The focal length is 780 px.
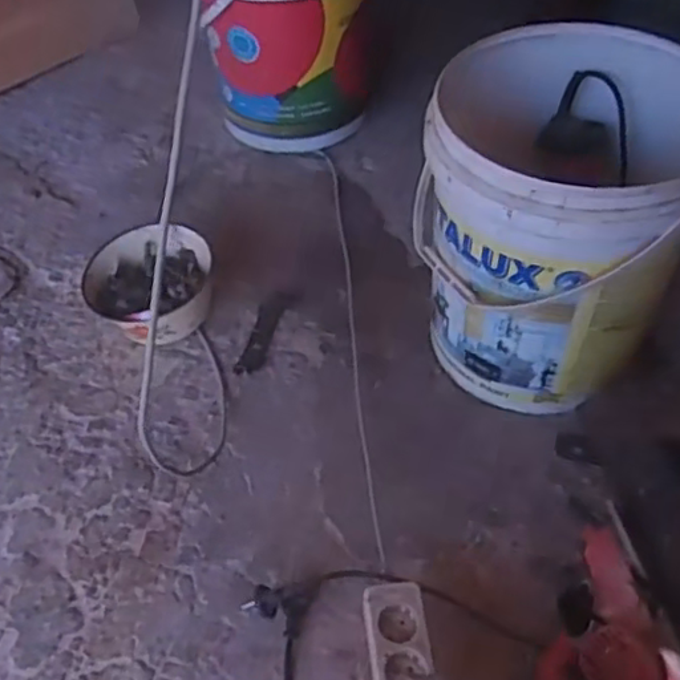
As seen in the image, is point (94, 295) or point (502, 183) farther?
point (94, 295)

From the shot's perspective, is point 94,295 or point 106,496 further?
point 94,295

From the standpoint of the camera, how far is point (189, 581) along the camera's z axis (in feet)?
2.845

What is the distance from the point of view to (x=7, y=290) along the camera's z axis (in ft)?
3.933

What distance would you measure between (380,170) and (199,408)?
55.6 cm

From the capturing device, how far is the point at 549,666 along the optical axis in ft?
2.448

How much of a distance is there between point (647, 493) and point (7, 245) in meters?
1.018

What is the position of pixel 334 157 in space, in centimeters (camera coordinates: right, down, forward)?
(-1.1, -32.1, 138.2)

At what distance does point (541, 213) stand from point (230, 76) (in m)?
0.727

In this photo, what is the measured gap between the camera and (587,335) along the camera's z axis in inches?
34.35

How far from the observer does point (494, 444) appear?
968 millimetres

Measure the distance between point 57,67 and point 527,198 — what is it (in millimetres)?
1214

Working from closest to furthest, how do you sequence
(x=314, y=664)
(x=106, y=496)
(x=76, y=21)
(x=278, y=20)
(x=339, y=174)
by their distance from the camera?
1. (x=314, y=664)
2. (x=106, y=496)
3. (x=278, y=20)
4. (x=339, y=174)
5. (x=76, y=21)

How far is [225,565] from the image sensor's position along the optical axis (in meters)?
0.880

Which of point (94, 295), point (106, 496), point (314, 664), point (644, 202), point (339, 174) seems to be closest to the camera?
point (644, 202)

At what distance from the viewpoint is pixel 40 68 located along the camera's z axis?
157.3 cm

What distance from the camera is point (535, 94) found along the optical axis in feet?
3.071

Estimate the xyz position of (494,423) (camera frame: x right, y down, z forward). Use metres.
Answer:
(0.194, 0.104, 0.986)

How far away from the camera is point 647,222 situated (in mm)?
722

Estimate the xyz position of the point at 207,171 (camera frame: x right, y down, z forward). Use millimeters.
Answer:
(-236, -300, 1400)

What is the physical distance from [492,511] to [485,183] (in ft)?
1.252

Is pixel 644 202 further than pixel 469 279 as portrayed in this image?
No

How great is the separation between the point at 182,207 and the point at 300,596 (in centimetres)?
74.9
